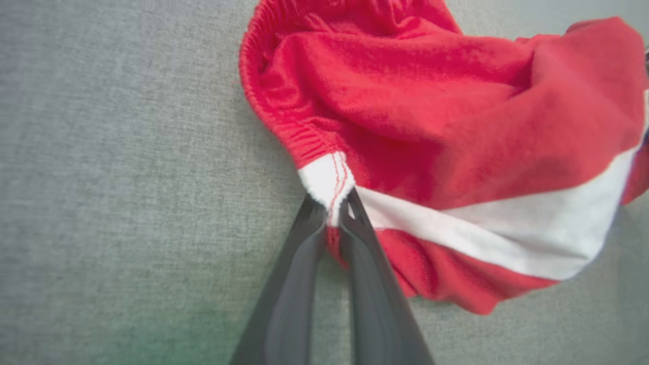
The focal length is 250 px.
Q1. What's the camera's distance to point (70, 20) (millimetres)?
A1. ~95 mm

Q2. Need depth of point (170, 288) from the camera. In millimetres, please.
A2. ~79 mm

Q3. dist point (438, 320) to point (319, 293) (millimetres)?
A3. ~58 mm

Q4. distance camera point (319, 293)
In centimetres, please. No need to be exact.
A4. ~9 cm

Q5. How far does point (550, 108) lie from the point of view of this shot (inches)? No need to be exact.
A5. ~3 in

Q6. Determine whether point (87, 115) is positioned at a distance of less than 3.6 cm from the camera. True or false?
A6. false

